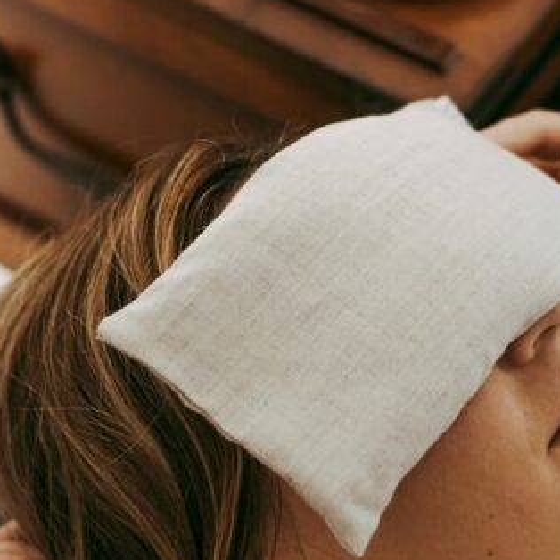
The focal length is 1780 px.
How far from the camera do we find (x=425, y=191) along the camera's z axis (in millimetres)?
763

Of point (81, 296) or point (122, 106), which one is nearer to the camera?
point (81, 296)

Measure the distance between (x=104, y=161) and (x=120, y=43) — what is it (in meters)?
0.12

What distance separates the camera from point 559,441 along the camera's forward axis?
818 mm

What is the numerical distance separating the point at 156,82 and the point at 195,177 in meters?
0.24

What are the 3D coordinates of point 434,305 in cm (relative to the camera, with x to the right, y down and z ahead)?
(6, 1, 74)

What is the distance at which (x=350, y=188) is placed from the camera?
76 cm

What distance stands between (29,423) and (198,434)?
10 centimetres

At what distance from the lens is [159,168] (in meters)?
0.86

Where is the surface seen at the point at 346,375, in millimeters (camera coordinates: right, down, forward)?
(27, 39, 727)

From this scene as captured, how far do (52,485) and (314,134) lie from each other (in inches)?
8.7

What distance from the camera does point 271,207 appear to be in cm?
75

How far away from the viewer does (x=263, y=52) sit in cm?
98

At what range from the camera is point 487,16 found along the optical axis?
977 millimetres

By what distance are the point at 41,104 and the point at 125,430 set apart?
39 cm

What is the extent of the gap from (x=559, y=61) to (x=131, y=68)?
0.84 ft

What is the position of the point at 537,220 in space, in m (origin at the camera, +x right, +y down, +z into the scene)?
(0.11, -0.03, 0.78)

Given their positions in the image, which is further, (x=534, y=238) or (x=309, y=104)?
(x=309, y=104)

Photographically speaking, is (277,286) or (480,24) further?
(480,24)

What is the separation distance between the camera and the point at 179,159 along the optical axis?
0.86 meters

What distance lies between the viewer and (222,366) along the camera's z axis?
727 millimetres
